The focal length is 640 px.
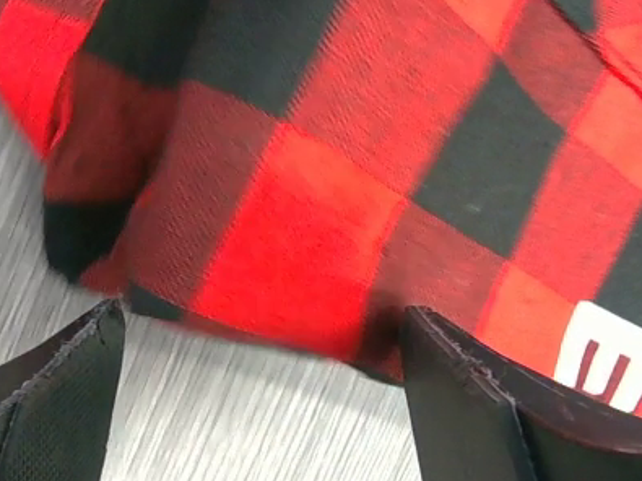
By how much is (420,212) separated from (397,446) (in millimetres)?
120

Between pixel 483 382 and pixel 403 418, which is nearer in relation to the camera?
pixel 483 382

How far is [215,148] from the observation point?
0.132m

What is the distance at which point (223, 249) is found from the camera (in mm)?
133

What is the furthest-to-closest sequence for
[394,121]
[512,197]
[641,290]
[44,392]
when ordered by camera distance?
[641,290]
[512,197]
[394,121]
[44,392]

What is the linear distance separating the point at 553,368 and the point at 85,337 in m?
0.130

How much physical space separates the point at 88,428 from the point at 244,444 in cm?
10.5

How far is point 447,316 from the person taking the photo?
0.535 ft

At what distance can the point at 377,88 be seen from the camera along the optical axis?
0.139 m

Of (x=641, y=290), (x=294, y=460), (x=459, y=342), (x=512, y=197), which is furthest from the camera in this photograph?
(x=294, y=460)

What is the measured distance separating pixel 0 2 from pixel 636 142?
172 mm

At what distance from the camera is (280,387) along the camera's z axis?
0.708 feet

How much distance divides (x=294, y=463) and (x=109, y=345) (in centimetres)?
11.1

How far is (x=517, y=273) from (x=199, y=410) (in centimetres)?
10.8

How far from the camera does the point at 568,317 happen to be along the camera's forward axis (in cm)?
18.4

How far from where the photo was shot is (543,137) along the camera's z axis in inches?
6.57

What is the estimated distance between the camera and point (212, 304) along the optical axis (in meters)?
0.135

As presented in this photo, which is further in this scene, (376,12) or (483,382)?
(376,12)

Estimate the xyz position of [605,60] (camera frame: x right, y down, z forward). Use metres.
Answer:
(0.074, -0.047, 0.169)

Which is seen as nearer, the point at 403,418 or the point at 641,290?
the point at 641,290

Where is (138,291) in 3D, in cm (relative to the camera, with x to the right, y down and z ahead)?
(-4.0, 1.1, 13.7)

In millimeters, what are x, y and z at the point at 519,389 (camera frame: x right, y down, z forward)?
(29, 22, 96)

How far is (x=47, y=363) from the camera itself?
0.104 meters
